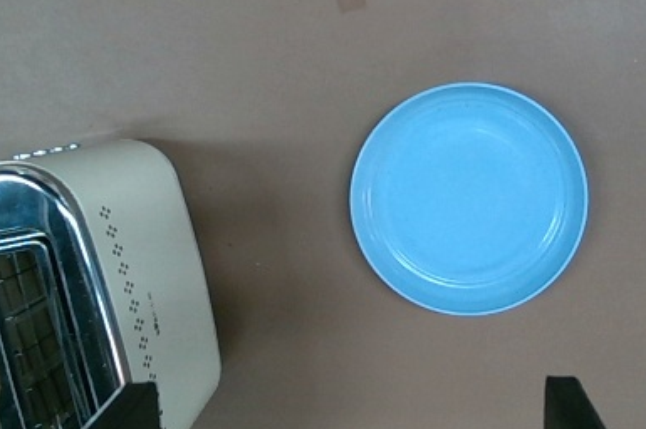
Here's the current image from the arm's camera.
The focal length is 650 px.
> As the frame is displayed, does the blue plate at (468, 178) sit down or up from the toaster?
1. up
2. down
1.
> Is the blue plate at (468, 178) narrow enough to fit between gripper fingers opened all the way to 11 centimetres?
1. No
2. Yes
1.
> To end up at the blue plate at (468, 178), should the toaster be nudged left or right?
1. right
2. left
1.
